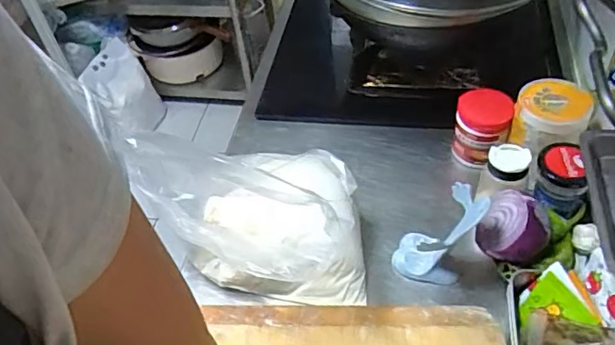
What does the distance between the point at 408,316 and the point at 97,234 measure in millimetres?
424

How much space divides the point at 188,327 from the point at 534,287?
0.40 meters

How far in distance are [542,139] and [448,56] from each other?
11.09 inches

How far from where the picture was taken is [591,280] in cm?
53.8

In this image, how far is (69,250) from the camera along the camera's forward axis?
219 millimetres

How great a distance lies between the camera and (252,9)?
187.4 cm

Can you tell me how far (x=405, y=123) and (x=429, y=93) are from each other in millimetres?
79

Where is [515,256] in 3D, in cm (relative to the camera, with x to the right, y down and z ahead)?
(22.2, 9.0, 58.3)

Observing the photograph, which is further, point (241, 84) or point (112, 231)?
point (241, 84)

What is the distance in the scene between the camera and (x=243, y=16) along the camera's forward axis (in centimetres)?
191.6

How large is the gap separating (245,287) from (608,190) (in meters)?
0.40

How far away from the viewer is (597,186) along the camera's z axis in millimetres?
492

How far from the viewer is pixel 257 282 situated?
64.0 cm

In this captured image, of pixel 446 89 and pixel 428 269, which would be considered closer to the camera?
pixel 428 269

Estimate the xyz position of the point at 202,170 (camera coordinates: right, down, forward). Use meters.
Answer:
(-0.103, -0.002, 0.533)

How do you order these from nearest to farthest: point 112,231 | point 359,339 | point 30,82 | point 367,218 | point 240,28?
point 30,82
point 112,231
point 359,339
point 367,218
point 240,28

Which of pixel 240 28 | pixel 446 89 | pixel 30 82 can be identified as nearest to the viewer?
pixel 30 82

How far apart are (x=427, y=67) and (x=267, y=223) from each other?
0.42 m

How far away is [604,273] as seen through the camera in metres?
0.53

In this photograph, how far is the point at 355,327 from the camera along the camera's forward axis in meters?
0.58

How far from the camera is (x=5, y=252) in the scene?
0.20 metres

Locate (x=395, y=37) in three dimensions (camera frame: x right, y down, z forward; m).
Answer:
(0.122, -0.187, 0.756)

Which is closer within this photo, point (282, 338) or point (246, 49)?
point (282, 338)
